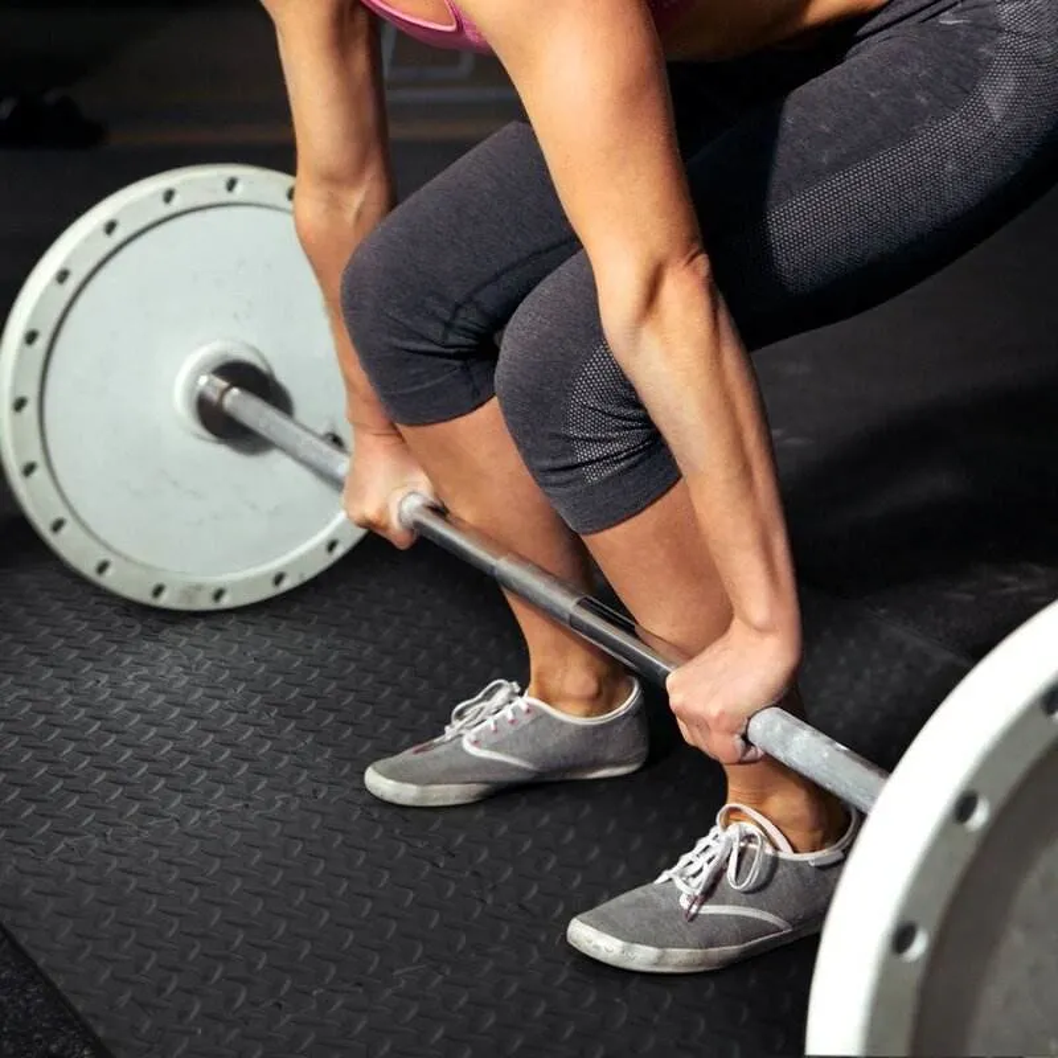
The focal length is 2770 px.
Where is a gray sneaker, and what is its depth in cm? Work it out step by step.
Position in the image: (717, 902)
Opposite edges: (579, 950), (854, 836)
Span in the image = sqrt((854 - 579)^2 + (950 - 836)^2) = 298 px
Actual span ≈ 24.0 cm
Distance = focal length * actual span / span in the image = 2770 * 24.0 / 298 = 223.1 cm
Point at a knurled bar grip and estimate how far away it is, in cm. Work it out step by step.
Position in the image: (560, 598)
Opposite edges: (200, 381), (877, 794)
Span in the image = sqrt((877 - 200)^2 + (794 - 381)^2) = 793 px
Actual span ≈ 64.6 cm
Distance = focal length * actual span / span in the image = 2770 * 64.6 / 793 = 225.7 cm
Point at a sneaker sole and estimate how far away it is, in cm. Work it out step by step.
Position in the image: (472, 788)
Opposite edges: (369, 791), (644, 762)
Span in the image = sqrt((644 - 369)^2 + (791 - 762)^2) = 277 px
Actual span ≈ 24.7 cm
Distance = focal length * actual span / span in the image = 2770 * 24.7 / 277 = 247.0 cm
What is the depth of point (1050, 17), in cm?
205.2
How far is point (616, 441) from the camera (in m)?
2.141
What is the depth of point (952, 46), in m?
2.063
